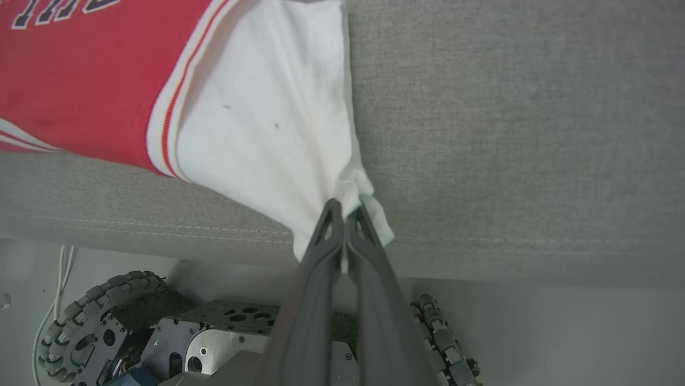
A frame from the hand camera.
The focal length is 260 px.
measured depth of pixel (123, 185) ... 0.171 m.
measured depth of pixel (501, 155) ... 0.115 m.
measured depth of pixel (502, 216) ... 0.119 m.
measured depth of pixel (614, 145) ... 0.106 m.
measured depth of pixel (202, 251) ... 0.162 m.
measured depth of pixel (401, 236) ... 0.128 m.
